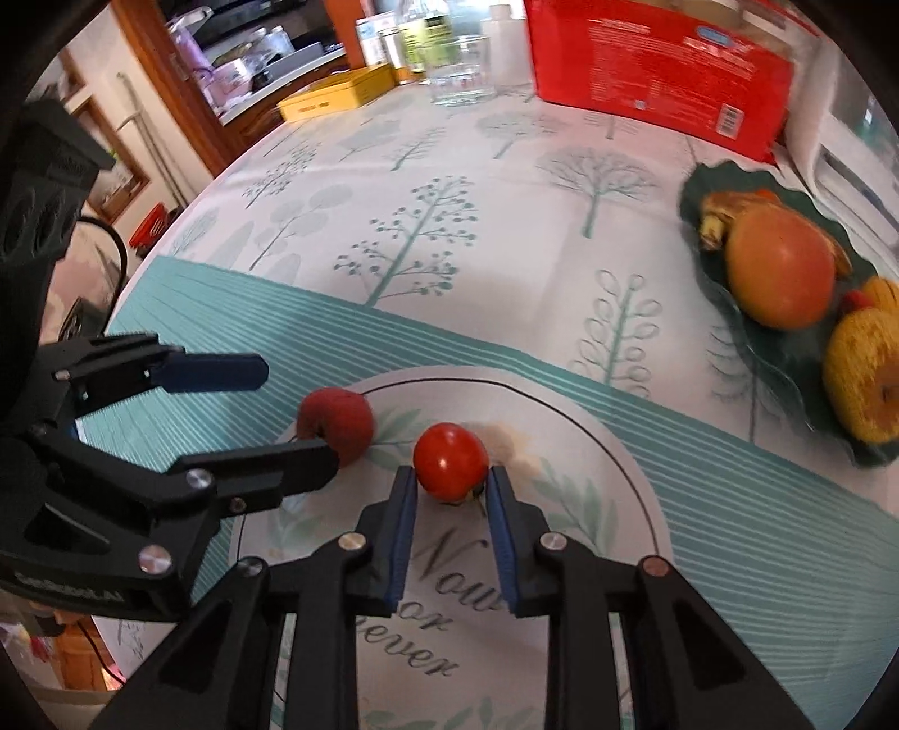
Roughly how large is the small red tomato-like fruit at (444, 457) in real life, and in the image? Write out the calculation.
Physical span: about 2.6 cm
Opposite edges: (421, 434), (475, 487)
Span in pixels = sqrt((475 - 421)^2 + (487 - 434)^2) = 76 px
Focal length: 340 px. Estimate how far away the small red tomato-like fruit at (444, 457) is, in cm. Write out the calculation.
Distance from the camera = focal length * physical span / span in pixels = 340 * 2.6 / 76 = 11.6 cm
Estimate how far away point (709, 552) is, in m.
0.10
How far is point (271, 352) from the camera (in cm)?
17.8
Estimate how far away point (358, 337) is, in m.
0.17
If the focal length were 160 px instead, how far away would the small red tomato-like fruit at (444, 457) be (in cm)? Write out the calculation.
Distance from the camera = focal length * physical span / span in pixels = 160 * 2.6 / 76 = 5.5 cm
